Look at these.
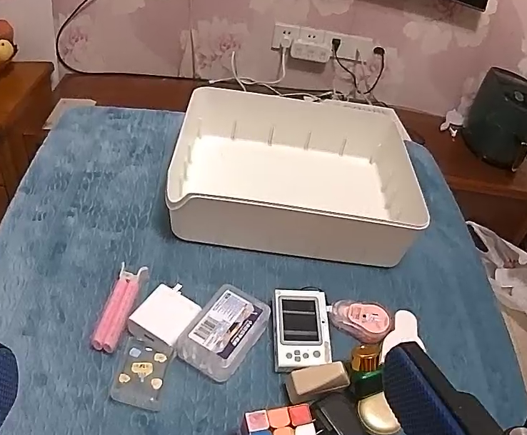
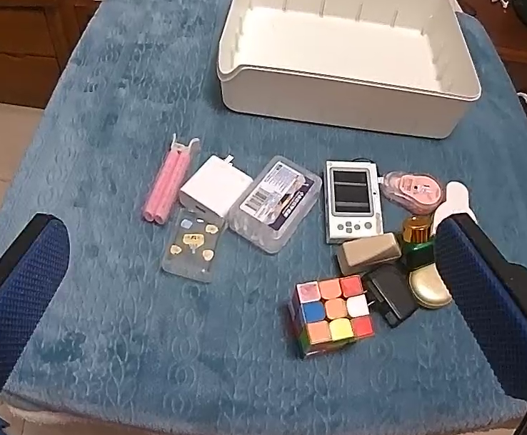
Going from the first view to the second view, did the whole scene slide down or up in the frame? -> up
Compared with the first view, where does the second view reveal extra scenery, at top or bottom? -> bottom
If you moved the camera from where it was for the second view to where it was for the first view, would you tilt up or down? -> up
